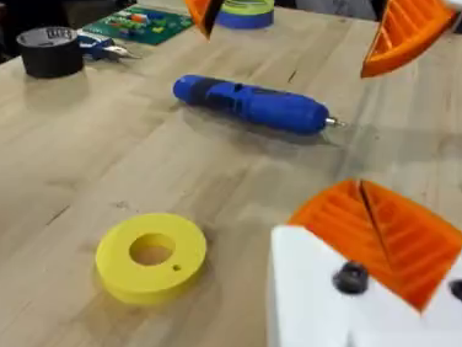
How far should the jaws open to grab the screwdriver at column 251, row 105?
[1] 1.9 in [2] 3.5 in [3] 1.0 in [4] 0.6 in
[1] 1.9 in
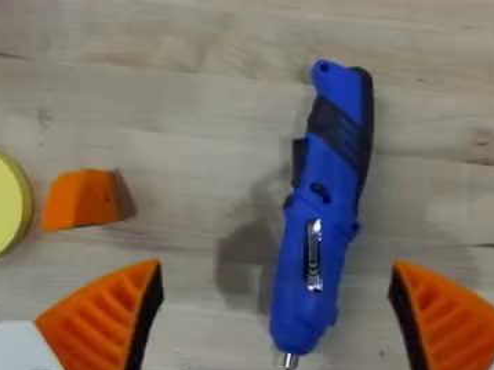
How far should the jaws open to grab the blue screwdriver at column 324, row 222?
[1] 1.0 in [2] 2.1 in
[2] 2.1 in
